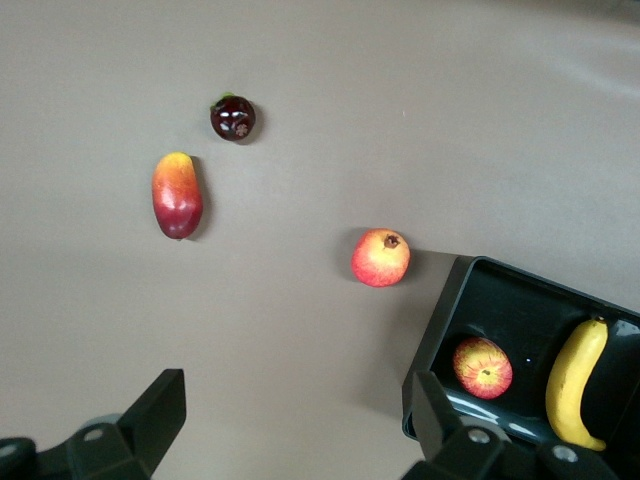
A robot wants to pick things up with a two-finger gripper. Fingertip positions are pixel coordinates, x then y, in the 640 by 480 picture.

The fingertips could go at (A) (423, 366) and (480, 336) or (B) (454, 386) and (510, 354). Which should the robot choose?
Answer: B

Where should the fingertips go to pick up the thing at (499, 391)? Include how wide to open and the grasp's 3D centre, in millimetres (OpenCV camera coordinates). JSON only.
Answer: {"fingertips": [[451, 382], [507, 346]], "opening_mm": 90, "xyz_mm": [212, 164, 525]}

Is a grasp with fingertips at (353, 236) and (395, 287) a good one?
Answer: Yes

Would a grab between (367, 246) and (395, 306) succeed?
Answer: No

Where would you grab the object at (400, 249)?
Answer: [[347, 268], [411, 245]]

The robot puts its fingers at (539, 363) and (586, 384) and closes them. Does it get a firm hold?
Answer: Yes

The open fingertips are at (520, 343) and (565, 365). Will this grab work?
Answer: No

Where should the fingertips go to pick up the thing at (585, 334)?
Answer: [[531, 383], [589, 382]]

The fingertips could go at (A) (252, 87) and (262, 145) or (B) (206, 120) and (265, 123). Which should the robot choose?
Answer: B

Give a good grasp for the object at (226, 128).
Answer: [[221, 145], [252, 95]]

